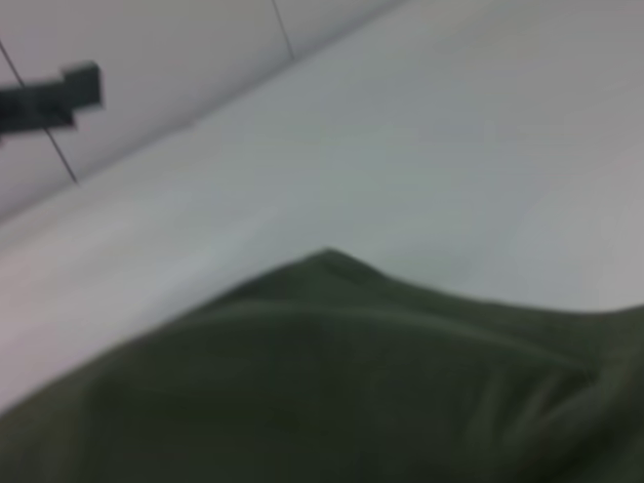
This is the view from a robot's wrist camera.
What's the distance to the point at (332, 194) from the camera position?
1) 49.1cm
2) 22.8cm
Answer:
1
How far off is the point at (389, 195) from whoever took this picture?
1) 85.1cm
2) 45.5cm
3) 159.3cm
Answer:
2
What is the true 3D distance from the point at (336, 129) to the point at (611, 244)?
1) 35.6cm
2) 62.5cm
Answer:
1
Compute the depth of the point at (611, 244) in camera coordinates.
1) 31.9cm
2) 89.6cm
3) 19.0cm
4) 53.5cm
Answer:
1
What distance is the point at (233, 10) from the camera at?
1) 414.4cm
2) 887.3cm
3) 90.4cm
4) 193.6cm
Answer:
3
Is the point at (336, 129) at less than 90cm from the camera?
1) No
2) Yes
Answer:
2
